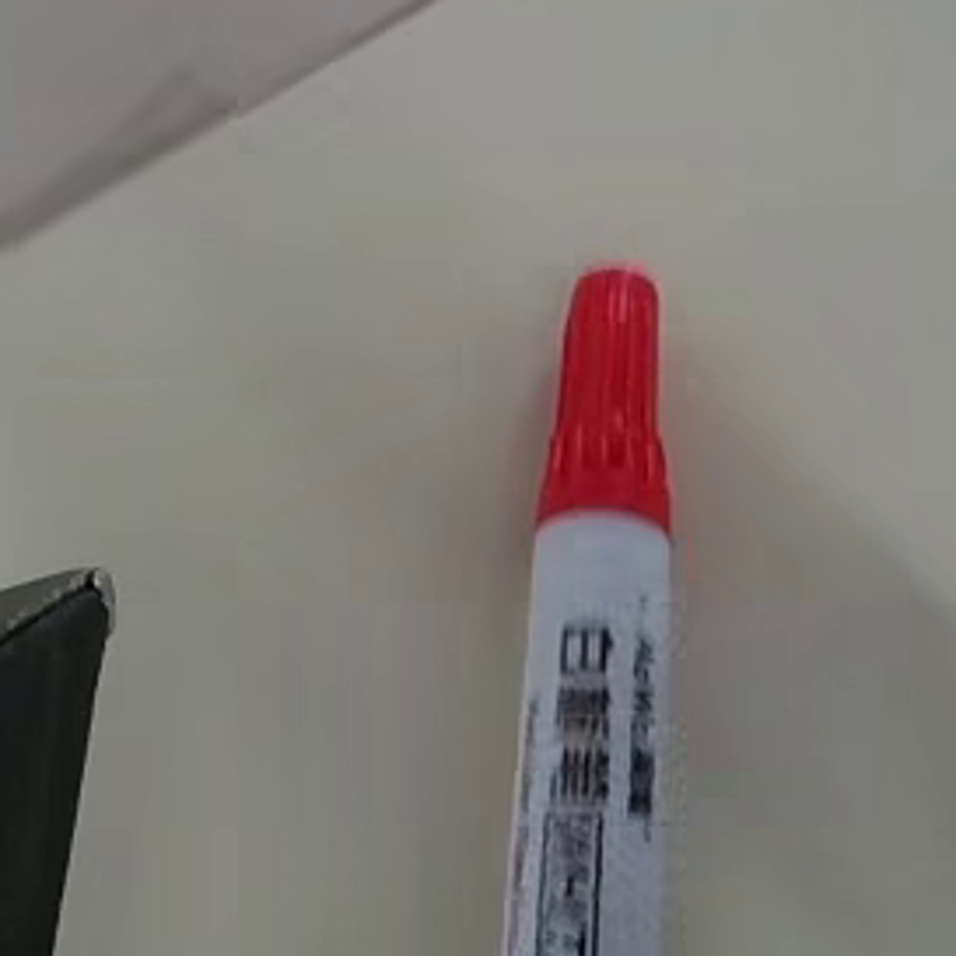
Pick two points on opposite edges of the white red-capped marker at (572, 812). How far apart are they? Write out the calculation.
Actual size ≈ 1.3 cm
Edge pixels: (515, 809), (662, 818)
Size in the image = √((662 − 515)² + (818 − 809)²) = 147 px
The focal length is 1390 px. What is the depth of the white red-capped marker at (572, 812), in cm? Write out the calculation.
Depth = focal length × actual size / size in the image = 1390 × 1.3 / 147 = 12.3 cm
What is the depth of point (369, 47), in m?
0.18
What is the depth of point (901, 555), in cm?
14.0
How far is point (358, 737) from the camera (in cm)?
13.7
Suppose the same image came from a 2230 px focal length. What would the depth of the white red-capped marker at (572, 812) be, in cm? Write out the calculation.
Depth = focal length × actual size / size in the image = 2230 × 1.3 / 147 = 19.7 cm
